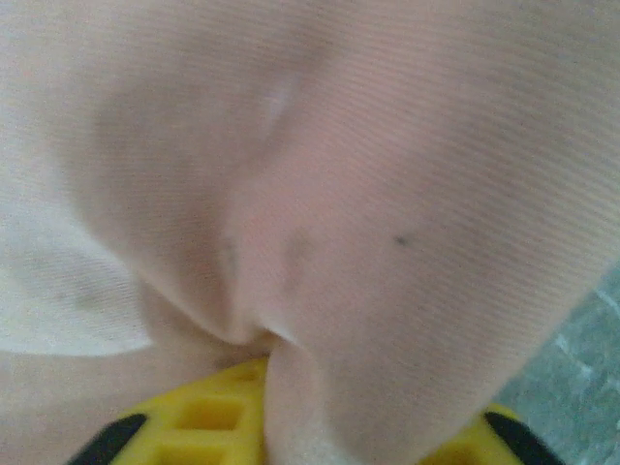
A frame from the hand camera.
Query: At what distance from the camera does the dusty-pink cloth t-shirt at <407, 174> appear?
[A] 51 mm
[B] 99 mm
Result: A
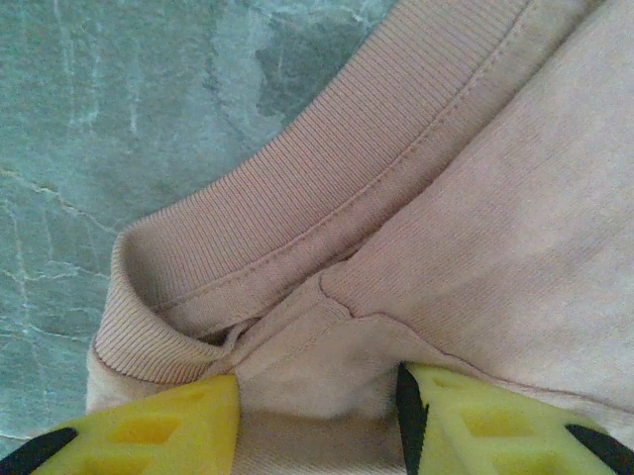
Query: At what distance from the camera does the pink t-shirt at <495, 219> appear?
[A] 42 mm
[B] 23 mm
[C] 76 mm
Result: C
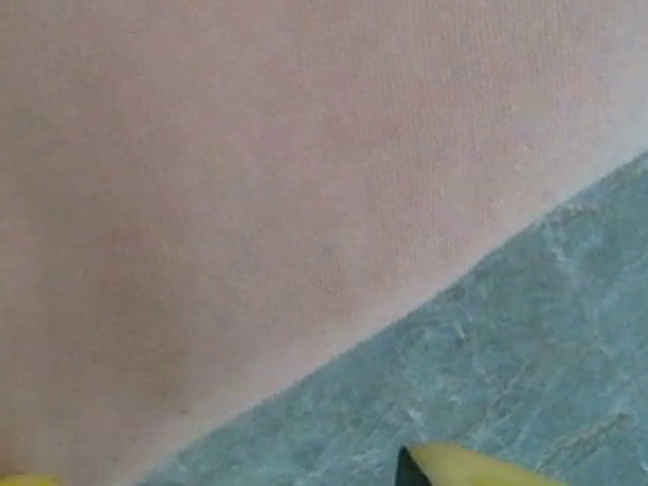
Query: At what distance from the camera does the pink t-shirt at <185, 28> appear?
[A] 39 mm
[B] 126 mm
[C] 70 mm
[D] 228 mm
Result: B
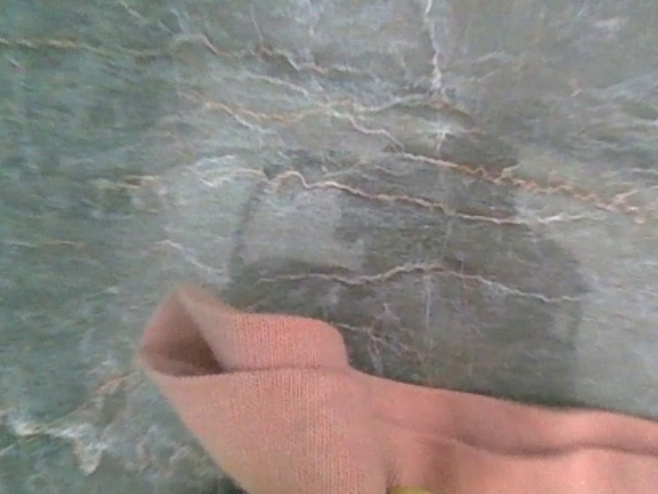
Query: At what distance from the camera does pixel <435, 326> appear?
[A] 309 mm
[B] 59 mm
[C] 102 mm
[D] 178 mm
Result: C
